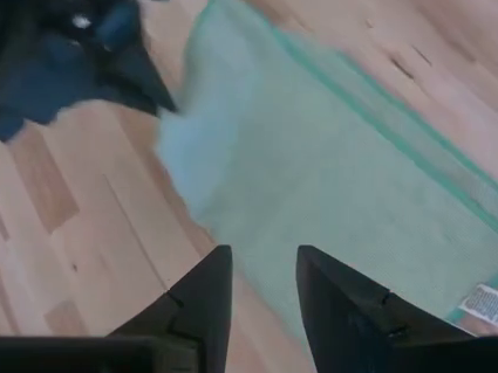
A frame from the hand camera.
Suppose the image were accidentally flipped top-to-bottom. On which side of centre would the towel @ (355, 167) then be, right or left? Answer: Right
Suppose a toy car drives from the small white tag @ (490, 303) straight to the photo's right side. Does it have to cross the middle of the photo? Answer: No
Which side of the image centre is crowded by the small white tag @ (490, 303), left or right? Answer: Right
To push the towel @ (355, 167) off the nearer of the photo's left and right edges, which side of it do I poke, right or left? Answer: Left
